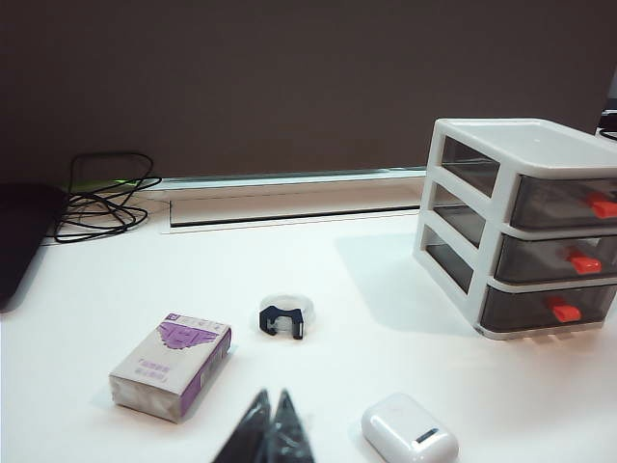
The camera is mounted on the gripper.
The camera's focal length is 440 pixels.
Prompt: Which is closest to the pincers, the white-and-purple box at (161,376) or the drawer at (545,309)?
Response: the white-and-purple box

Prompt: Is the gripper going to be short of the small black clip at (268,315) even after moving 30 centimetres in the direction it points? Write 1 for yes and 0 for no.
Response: 0

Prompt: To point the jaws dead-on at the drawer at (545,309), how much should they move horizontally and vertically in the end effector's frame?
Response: 20.4 centimetres to the right, 16.2 centimetres down

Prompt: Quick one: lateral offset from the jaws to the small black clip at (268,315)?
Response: 3.4 centimetres to the left

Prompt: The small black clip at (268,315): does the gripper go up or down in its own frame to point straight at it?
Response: down

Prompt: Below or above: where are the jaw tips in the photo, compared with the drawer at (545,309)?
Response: below

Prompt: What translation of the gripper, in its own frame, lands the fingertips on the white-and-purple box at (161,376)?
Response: 9.4 centimetres to the left, 14.3 centimetres down, 14.1 centimetres forward

